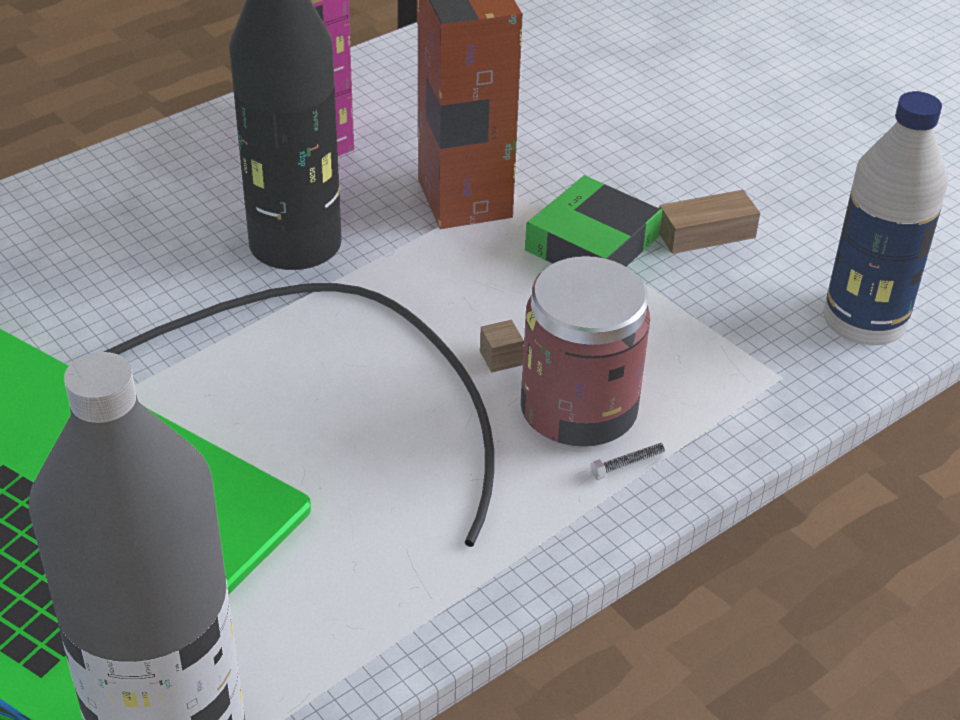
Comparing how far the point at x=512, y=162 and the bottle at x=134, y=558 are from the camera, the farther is the point at x=512, y=162.
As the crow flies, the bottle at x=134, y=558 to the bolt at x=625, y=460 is 45cm.
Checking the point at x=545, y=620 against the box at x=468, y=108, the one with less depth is the point at x=545, y=620.
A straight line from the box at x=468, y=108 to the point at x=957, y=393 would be 139cm long.
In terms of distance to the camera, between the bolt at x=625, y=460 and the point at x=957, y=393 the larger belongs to the point at x=957, y=393.
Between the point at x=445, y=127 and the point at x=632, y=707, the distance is 97cm.
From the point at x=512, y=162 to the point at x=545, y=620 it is 42cm.
